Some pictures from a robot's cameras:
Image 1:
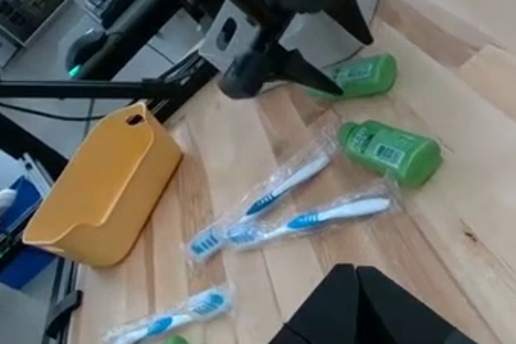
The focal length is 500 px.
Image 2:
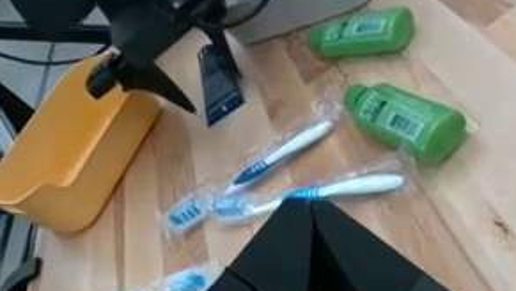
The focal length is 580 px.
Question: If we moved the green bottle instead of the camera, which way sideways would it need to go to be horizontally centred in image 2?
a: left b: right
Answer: a

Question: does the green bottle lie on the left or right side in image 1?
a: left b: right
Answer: b

